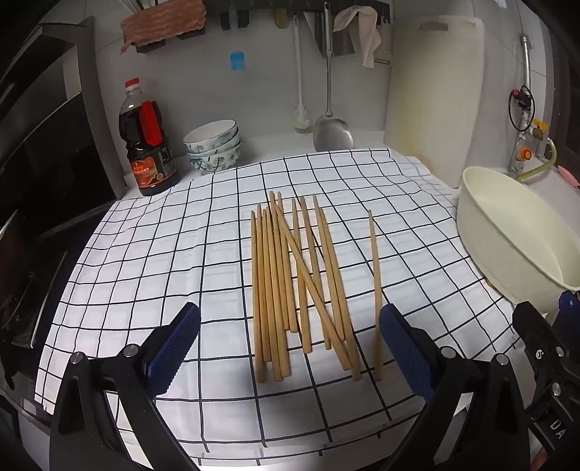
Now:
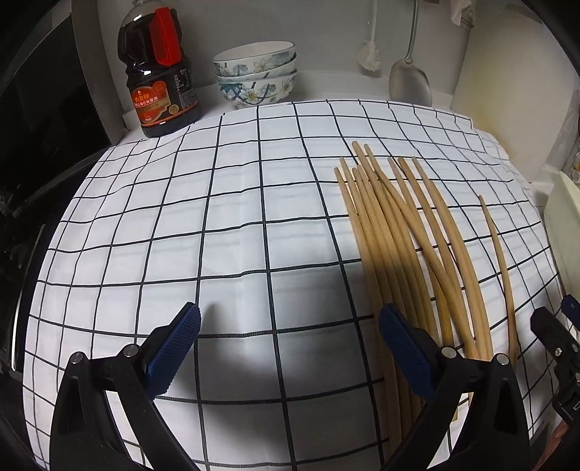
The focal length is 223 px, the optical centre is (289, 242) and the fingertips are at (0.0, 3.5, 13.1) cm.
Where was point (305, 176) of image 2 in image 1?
[234, 218]
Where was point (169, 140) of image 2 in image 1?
[157, 198]
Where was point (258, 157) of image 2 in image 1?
[209, 208]
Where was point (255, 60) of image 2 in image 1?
[207, 142]
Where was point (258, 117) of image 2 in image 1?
[213, 181]
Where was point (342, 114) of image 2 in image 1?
[268, 172]
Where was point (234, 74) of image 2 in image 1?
[196, 152]
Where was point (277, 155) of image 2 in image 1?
[220, 206]
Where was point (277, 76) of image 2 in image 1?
[224, 151]
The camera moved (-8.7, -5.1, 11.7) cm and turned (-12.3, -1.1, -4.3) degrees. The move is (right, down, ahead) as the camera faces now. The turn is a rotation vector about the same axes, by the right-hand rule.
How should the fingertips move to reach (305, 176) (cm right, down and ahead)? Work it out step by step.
Match in image 1: (234, 218)
Lens distortion: too large to triangulate
Estimated depth ~ 19.1 cm
Right of the camera ~ 1.4 cm
Down from the camera ~ -5.8 cm
Offset = (right, down, depth) - fingertips = (1.4, -5.8, 19.1) - (0.0, 3.5, 13.1) = (1.4, -9.3, 6.0) cm
Between the fingers? no
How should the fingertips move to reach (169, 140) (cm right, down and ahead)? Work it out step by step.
Match in image 1: (157, 198)
Lens distortion: too large to triangulate
Estimated depth ~ 23.9 cm
Right of the camera ~ -15.9 cm
Down from the camera ~ -13.4 cm
Offset = (right, down, depth) - fingertips = (-15.9, -13.4, 23.9) - (0.0, 3.5, 13.1) = (-15.9, -16.9, 10.8) cm
Between the fingers? no
